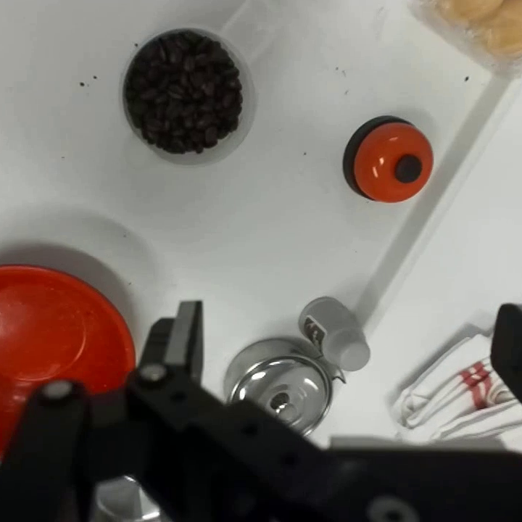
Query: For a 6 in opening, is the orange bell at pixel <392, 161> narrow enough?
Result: Yes.
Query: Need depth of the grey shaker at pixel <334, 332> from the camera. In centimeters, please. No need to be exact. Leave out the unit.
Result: 44
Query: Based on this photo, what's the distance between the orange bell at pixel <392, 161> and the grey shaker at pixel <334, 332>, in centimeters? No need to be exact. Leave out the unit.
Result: 15
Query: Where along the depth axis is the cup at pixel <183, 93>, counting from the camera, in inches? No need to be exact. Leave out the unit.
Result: 14
